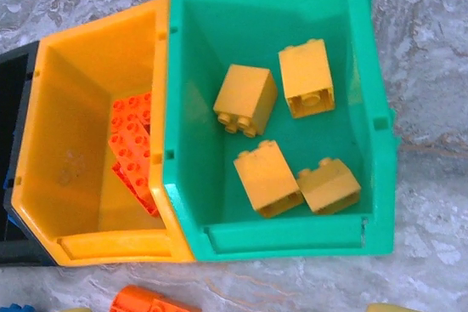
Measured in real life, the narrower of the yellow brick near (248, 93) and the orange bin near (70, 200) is the yellow brick.
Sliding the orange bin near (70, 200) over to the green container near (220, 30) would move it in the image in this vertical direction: up.
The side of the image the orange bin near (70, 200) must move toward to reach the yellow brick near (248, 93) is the right.
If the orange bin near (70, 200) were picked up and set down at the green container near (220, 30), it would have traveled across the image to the right.
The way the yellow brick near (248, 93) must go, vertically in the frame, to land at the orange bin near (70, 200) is down.
